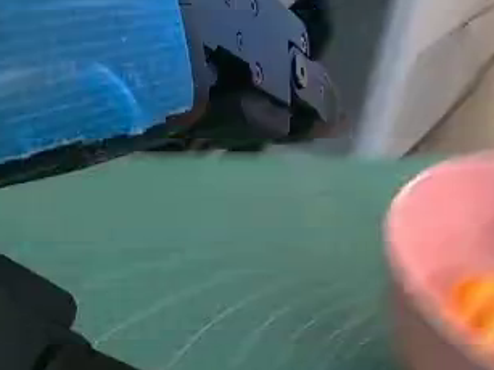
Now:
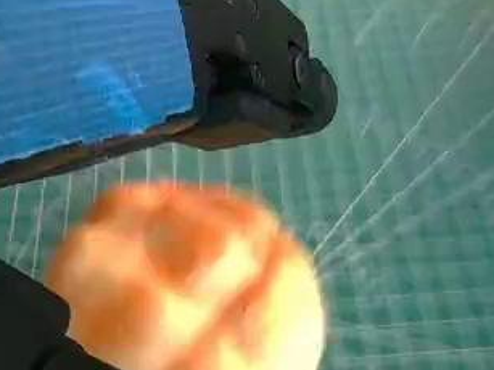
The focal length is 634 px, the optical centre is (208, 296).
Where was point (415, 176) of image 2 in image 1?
out of view
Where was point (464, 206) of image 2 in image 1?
out of view
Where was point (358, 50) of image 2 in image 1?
[237, 369]
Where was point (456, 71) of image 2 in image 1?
out of view
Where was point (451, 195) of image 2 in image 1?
out of view
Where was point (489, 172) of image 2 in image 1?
out of view
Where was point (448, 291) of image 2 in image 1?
out of view
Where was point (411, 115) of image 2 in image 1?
out of view
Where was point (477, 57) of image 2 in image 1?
out of view
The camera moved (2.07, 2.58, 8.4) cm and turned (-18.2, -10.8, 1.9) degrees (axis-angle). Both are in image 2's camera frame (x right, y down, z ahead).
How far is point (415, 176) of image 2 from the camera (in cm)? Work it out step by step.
In image 1: out of view, so can't triangulate
Estimated depth ~ 21.3 cm
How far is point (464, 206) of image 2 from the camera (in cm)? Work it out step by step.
In image 1: out of view, so can't triangulate
Estimated depth ~ 20.6 cm
